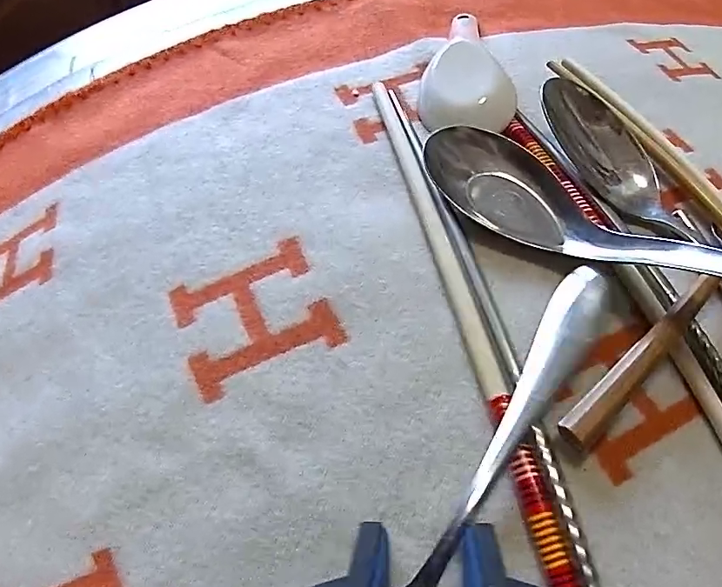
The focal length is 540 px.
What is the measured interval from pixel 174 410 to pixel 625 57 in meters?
0.273

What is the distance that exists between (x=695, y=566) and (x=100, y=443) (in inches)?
6.74

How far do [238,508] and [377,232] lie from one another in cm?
9.6

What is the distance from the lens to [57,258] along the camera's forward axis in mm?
186

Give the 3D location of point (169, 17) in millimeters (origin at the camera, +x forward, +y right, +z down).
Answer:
(315, -131, -193)

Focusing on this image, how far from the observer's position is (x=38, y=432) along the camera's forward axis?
0.144 m

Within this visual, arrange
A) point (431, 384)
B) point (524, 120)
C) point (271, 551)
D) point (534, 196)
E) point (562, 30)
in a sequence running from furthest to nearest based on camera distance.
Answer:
1. point (562, 30)
2. point (524, 120)
3. point (534, 196)
4. point (431, 384)
5. point (271, 551)

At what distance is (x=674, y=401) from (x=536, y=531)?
0.196ft

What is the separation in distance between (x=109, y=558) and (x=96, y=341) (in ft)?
0.232

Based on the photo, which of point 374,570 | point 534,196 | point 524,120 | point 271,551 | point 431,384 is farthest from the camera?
point 524,120

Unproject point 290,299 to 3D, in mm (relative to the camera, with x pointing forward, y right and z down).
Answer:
(163, -22, 2)

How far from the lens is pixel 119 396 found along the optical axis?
0.149m

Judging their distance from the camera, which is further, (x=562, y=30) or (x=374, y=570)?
(x=562, y=30)

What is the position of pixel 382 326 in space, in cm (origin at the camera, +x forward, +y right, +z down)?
(15.5, 0.6, 1.0)

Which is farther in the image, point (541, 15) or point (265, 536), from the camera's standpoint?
point (541, 15)

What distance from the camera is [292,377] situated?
5.80 inches

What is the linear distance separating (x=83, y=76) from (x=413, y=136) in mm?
222

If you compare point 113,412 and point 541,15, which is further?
point 541,15

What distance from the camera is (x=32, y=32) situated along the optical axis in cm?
59.6

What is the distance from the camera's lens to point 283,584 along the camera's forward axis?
0.377ft

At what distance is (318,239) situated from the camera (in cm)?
17.6

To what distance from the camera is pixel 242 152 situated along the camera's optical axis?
0.680 feet

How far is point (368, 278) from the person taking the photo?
0.165 metres
